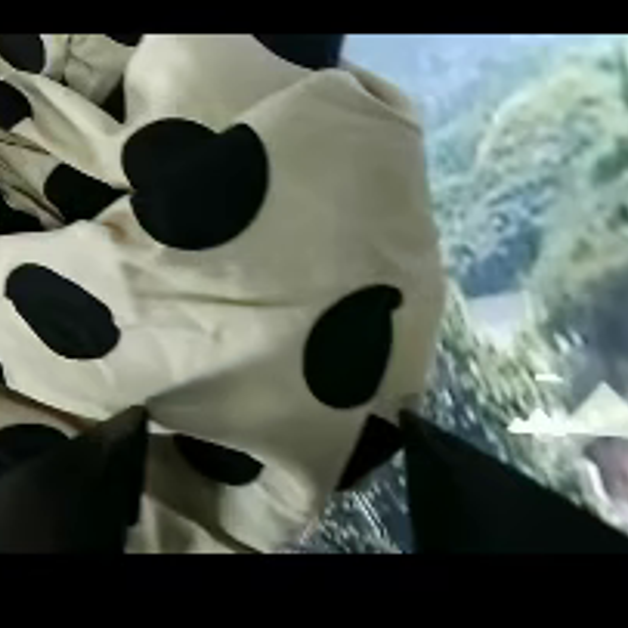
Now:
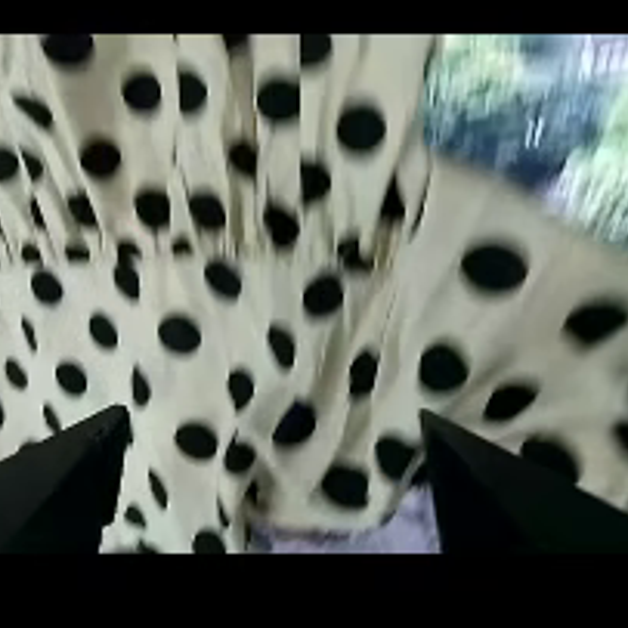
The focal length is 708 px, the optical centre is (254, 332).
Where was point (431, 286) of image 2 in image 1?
out of view
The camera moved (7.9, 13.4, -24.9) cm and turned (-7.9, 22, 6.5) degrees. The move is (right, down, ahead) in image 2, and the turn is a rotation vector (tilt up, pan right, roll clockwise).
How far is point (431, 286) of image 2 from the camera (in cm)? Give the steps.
In image 1: out of view, so can't triangulate
Estimated depth ≈ 35.1 cm
